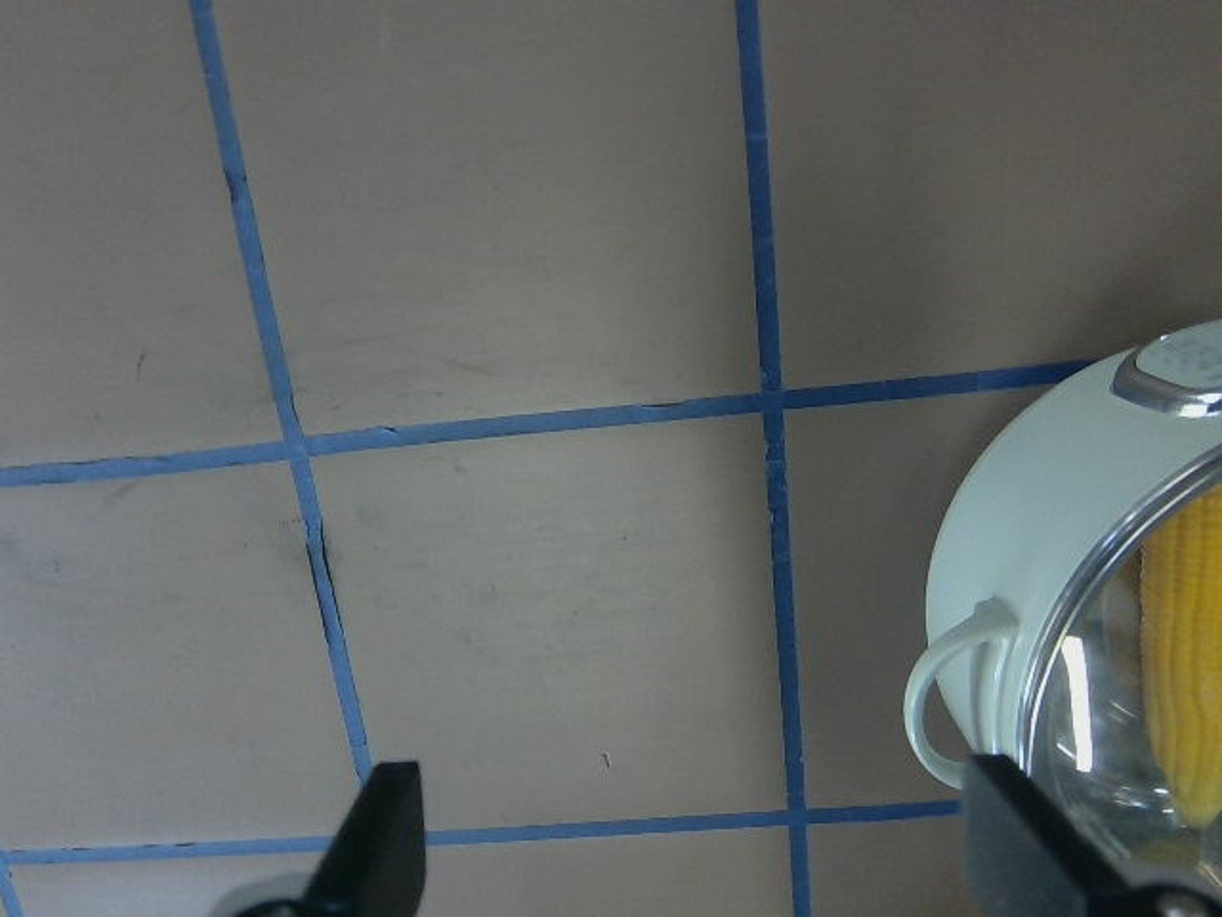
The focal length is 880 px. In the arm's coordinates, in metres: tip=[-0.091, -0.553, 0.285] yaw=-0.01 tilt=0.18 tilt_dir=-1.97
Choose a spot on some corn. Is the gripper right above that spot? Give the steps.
Corn: pixel (1180, 554)
Where the gripper would land: (680, 426)
Gap right in the image ~ 0.199 m
Gap up in the image ~ -0.031 m
Image right, in the arm's axes = (cos(yaw), sin(yaw)) = (cos(-0.01), sin(-0.01)) = (1.000, -0.010)
Image up, in the arm's axes = (-sin(yaw), cos(yaw)) = (0.010, 1.000)
Move = gap right * image right + gap up * image up = 0.199 * (1.000, -0.010) + (-0.031) * (0.010, 1.000) = (0.199, -0.033) m
Goal = tip + move = (-0.091, -0.553) + (0.199, -0.033) = (0.108, -0.586) m
Distance to move = sqrt(0.199**2 + (-0.033)**2) = 0.202 m
Lined up (within 0.02 m)? 0.202 >= 0.02, so no
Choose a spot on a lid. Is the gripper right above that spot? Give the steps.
Lid: pixel (1121, 744)
Where the gripper would land: (680, 426)
Gap right in the image ~ 0.202 m
Gap up in the image ~ -0.133 m
Image right, in the arm's axes = (cos(yaw), sin(yaw)) = (cos(-0.01), sin(-0.01)) = (1.000, -0.010)
Image up, in the arm's axes = (-sin(yaw), cos(yaw)) = (0.010, 1.000)
Move = gap right * image right + gap up * image up = 0.202 * (1.000, -0.010) + (-0.133) * (0.010, 1.000) = (0.201, -0.135) m
Goal = tip + move = (-0.091, -0.553) + (0.201, -0.135) = (0.110, -0.688) m
Distance to move = sqrt(0.201**2 + (-0.135)**2) = 0.242 m
Lined up (within 0.02 m)? 0.242 >= 0.02, so no
